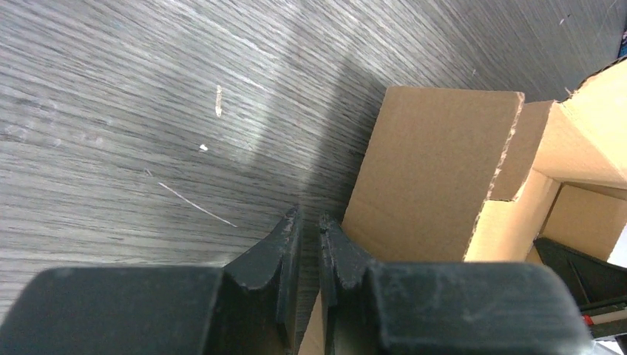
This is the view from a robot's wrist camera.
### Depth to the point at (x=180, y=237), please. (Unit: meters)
0.122

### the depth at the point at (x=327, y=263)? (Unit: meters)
0.086

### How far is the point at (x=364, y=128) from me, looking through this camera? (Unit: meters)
0.159

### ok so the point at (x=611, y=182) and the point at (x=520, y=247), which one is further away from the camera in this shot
point at (x=520, y=247)

